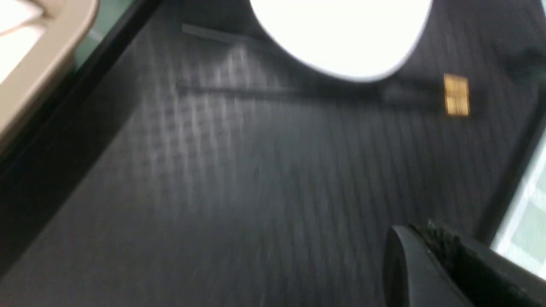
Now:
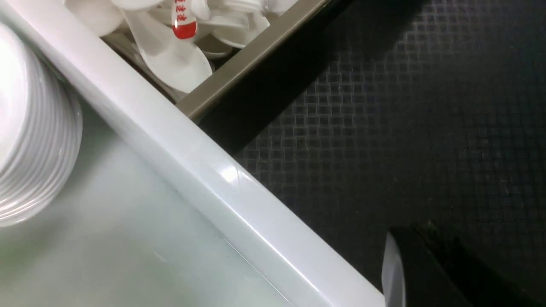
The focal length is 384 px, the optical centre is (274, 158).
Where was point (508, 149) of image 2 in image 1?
[351, 208]
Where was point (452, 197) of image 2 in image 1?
[288, 285]
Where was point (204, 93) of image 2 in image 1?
out of view
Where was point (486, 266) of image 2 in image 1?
on the gripper
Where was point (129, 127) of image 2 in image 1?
out of view
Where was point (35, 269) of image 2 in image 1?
out of view
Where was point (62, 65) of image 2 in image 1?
out of view
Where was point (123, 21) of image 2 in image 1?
out of view
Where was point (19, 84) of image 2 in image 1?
out of view
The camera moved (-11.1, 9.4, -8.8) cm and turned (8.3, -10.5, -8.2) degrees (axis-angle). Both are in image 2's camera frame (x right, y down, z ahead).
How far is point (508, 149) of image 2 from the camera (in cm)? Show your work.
Same point in image 1: (351, 208)
Lens distortion: small
Without the rotation = (351, 208) rotated by (-8.3, 10.5, 8.2) degrees = (419, 287)
Disparity in y = 287 - 149 = 138 px
Pixels from centre = 287 - 158 = 129 px
Depth = (focal length * move down - pixels from centre * move ahead) / disparity = (384 * 9.4 - 129 * (-8.8)) / 138 = (3609.6 - (-1135.2)) / 138 = 4744.8 / 138 = 34.4 cm
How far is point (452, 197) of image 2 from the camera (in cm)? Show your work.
Same point in image 1: (288, 285)
Lens distortion: small
Without the rotation = (288, 285) rotated by (-8.3, 10.5, 8.2) degrees = (339, 360)
Disparity in y = 360 - 197 = 163 px
Pixels from centre = 360 - 158 = 202 px
Depth = (focal length * move down - pixels from centre * move ahead) / disparity = (384 * 9.4 - 202 * (-8.8)) / 163 = (3609.6 - (-1777.6)) / 163 = 5387.2 / 163 = 33.1 cm
